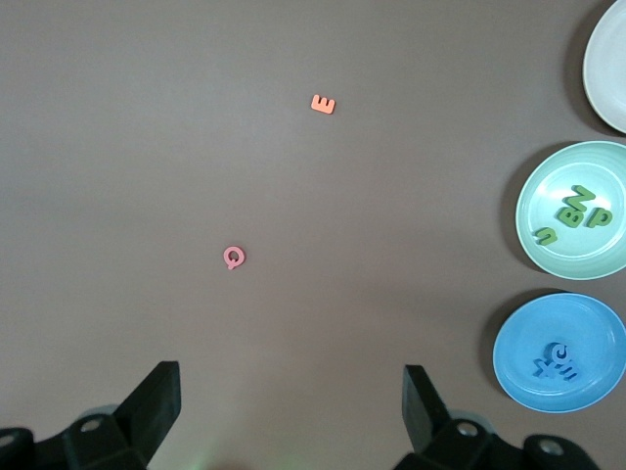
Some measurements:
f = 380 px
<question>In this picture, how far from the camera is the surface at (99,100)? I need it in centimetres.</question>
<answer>58.0</answer>
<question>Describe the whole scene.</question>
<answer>A robot gripper with black fingers is above a plain grey surface, where an orange letter and a pink letter lie loose. Plates line the right side, with green letters on a mint green one and blue letters on a blue one. A white plate is partly visible in the top right corner.</answer>
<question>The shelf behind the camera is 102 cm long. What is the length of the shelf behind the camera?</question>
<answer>102 cm</answer>
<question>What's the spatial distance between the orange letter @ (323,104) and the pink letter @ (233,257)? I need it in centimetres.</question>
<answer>27.2</answer>
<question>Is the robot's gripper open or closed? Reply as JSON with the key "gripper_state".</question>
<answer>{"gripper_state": "open"}</answer>
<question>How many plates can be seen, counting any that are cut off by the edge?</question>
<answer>There are three plates.</answer>
